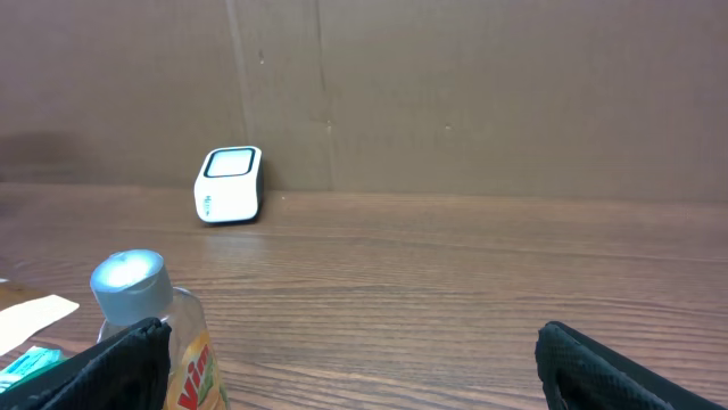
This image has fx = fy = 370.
Input: How far away from the fingertips is the bottle (m)?
Output: 0.125 m.
Input: How far above or below the gripper's pointing line is the green packet in the wrist camera image (m)?
Output: 0.179 m down.
Input: Advance the TCP 0.1 m along its approach direction: would it remain short of the green packet?
Output: Yes.
Input: In order to align with the green packet, should the arm translate left or right?
Output: Left.
